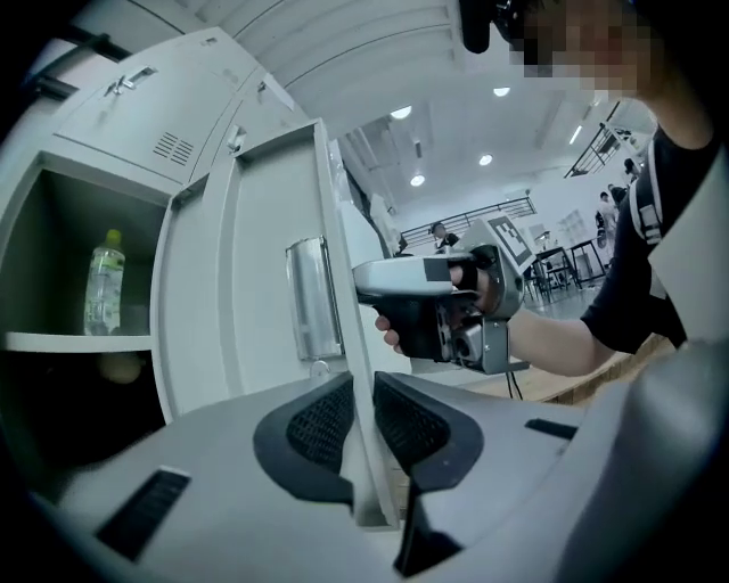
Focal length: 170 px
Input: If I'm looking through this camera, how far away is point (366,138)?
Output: 358 centimeters.
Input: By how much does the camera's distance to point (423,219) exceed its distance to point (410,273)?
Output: 632 centimeters.
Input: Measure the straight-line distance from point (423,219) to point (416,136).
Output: 326 centimeters.
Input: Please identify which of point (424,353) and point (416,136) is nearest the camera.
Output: Point (424,353).
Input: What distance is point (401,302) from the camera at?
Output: 15 centimeters.
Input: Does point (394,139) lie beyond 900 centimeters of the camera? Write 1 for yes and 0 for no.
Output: 0
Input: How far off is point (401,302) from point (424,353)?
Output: 5 centimeters.
